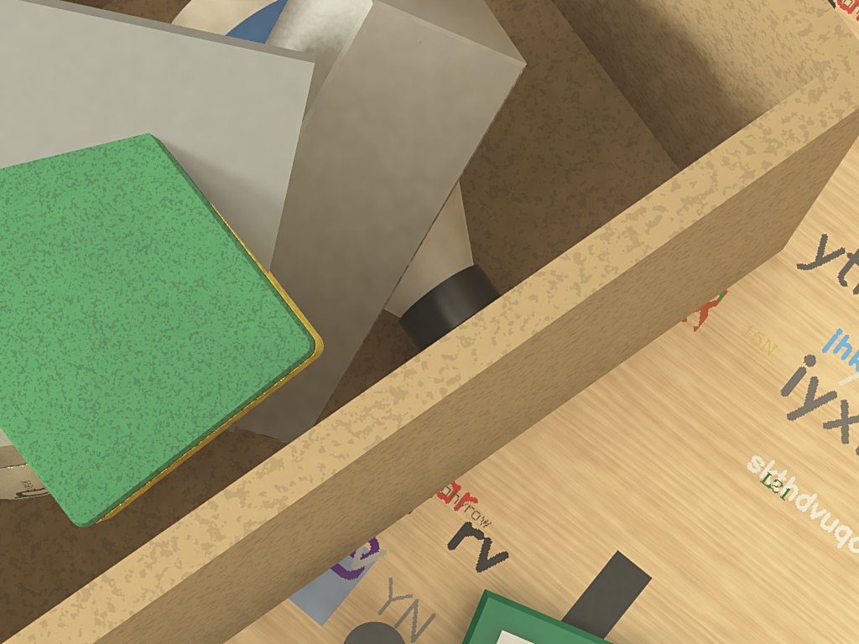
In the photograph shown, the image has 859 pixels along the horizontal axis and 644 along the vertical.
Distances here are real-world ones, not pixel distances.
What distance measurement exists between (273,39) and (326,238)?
5.9 centimetres

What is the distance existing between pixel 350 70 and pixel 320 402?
0.101 m

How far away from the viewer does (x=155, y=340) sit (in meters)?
0.497

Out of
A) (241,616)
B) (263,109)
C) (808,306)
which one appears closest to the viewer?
(263,109)

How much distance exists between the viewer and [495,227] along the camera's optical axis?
65.8 centimetres

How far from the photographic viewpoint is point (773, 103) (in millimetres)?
538

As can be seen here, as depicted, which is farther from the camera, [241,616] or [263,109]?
[241,616]

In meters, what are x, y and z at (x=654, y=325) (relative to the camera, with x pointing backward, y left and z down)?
(-0.619, -0.066, 0.001)

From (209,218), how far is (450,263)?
13.3 centimetres

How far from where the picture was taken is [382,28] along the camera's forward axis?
52.9cm

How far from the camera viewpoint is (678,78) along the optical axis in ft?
1.969

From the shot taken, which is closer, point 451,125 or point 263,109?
point 263,109

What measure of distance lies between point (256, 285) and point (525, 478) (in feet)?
0.573

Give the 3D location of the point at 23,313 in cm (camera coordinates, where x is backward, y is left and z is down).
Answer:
(-49.8, 9.6, -0.2)

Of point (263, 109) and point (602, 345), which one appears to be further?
point (602, 345)

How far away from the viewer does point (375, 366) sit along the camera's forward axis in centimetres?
65.0

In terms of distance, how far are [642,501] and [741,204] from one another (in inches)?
6.30

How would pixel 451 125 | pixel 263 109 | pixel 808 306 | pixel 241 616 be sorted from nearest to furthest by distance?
pixel 263 109, pixel 451 125, pixel 241 616, pixel 808 306

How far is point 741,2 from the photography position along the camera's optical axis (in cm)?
51.3

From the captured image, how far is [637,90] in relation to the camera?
0.648m

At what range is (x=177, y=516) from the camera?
2.105ft

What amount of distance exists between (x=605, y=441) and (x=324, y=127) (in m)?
0.161

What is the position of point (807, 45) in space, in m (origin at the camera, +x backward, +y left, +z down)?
(-0.494, -0.088, -0.065)
